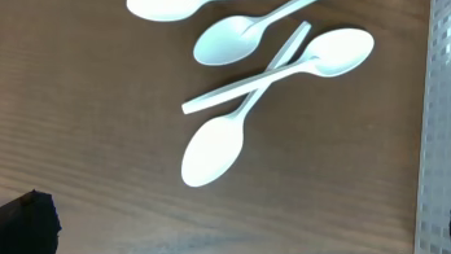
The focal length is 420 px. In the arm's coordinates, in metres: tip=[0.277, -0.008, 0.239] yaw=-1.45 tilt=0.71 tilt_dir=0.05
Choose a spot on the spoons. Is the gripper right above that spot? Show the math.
Spoons: pixel (213, 152)
Going straight down, the gripper lands at: (227, 187)
Gap right in the image: about -0.012 m
Gap up in the image: about 0.027 m
Image right, in the arm's axes = (cos(yaw), sin(yaw)) = (cos(-1.45), sin(-1.45)) = (0.121, -0.993)
Image up, in the arm's axes = (-sin(yaw), cos(yaw)) = (0.993, 0.121)
Move = gap right * image right + gap up * image up = -0.012 * (0.121, -0.993) + 0.027 * (0.993, 0.121) = (0.025, 0.015) m
Target = tip + move = (0.277, -0.008) + (0.025, 0.015) = (0.302, 0.007) m
Length of the move = sqrt(0.025^2 + 0.015^2) = 0.029 m
Lined up (within 0.02 m)? 0.029 >= 0.02, so no
